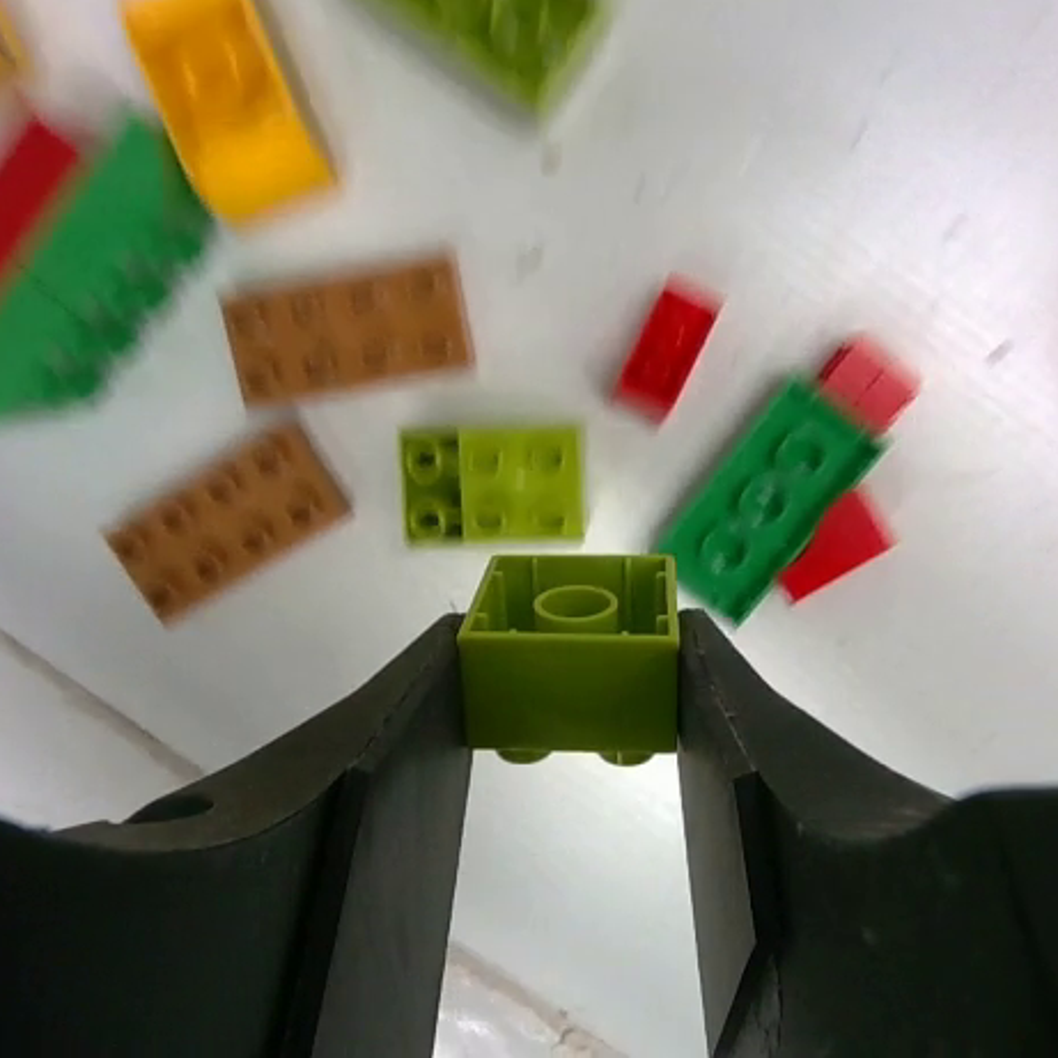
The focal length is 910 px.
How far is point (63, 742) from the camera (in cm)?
27.3
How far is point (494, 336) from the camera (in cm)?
24.6
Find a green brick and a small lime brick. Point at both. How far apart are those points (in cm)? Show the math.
Green brick: pixel (767, 496), depth ≈ 24.1 cm
Small lime brick: pixel (572, 646), depth ≈ 13.2 cm
Difference across the image ≈ 5.3 cm
Depth difference = 24.1 − 13.2 = 10.9 cm
Straight-line distance = √(difference across the image² + depth difference²) = √(5.3² + 10.9²) = 12.1 cm
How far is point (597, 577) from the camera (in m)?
0.159
